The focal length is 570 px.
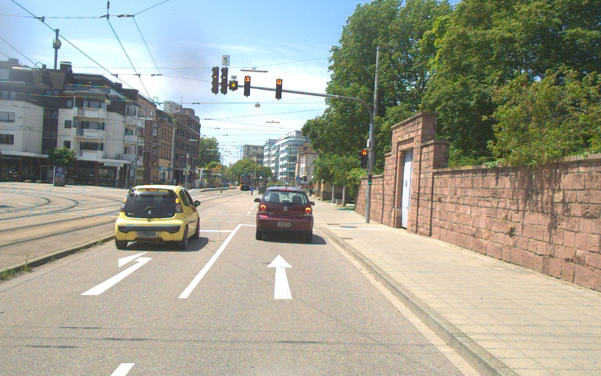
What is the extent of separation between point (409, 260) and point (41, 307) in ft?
22.4

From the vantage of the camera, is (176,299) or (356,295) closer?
(176,299)

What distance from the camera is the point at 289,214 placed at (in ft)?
51.3

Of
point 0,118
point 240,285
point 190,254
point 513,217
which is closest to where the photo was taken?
point 240,285

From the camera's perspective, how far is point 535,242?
10588mm

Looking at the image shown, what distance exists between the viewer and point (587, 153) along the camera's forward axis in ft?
28.9

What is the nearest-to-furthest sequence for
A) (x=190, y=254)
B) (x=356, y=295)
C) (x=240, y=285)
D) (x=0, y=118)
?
1. (x=356, y=295)
2. (x=240, y=285)
3. (x=190, y=254)
4. (x=0, y=118)

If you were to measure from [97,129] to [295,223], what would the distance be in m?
69.3

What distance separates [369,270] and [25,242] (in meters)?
7.92

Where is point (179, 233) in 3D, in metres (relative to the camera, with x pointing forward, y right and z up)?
(12.98, -2.77, -0.98)

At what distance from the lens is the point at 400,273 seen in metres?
9.54

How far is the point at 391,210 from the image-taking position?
23.1m

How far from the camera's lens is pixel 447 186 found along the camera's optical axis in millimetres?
16133

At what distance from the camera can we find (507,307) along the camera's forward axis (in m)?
6.95

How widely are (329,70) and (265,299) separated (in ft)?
116

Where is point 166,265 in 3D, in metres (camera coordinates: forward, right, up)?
(10.67, -2.52, -1.39)

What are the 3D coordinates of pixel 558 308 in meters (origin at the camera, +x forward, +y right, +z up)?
(7.05, 3.18, -1.42)

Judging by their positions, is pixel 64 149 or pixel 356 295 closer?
pixel 356 295

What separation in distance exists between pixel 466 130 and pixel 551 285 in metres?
18.0

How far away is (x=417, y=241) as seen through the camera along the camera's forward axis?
15344 mm

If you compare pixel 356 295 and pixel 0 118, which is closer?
pixel 356 295

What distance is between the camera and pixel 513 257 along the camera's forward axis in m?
11.5

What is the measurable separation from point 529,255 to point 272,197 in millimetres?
7425
